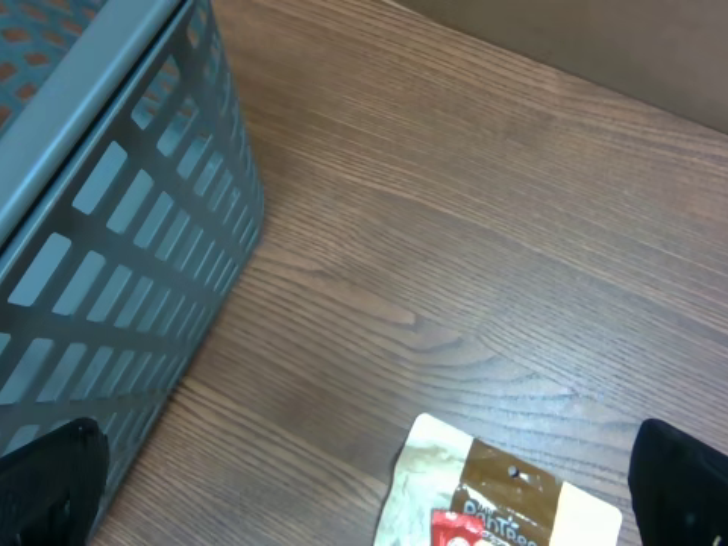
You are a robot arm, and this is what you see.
Prompt: How far off is point (689,126) from whoever took this picture? Reply in plain English.
Response: I'd say 42.1 cm.

Prompt: Tell me the distance from the camera to point (577,517). Reply in plain English.
Response: Its depth is about 34.0 cm.

Prompt: What's the distance from my viewpoint to point (381,275)? Reply in plain English.
Response: 39.9 cm, roughly.

Prompt: I'm trying to figure out if point (166,260) or point (663,147) is closer to the camera. Which? Reply in plain English.
Response: It's point (166,260).

Prompt: Estimate the distance between the camera and point (293,40). Reply in plain English.
Response: Approximately 46.2 cm.

Prompt: how far between point (507,94) and point (293,40)
Reply in plain English.
Response: That's roughly 20.5 cm.

Prompt: What distance is point (507,94) from the camera at? Reply in plain English.
Response: Close to 43.7 cm.

